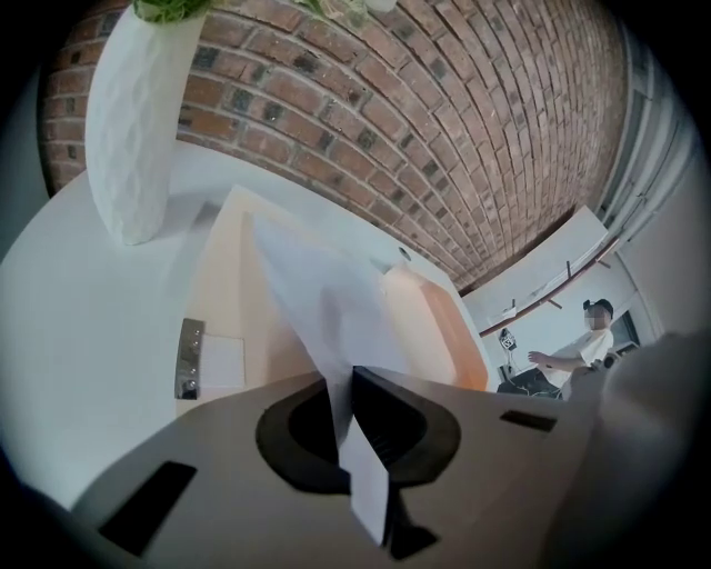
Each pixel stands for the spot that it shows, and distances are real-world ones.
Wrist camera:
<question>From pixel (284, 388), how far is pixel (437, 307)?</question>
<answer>41.1 cm.</answer>
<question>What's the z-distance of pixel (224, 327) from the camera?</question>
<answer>12.3 cm.</answer>
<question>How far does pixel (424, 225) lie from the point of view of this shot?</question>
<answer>56.5 cm.</answer>
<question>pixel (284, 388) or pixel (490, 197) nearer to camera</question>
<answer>Pixel (284, 388).</answer>
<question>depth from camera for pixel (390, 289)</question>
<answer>33.0 cm.</answer>
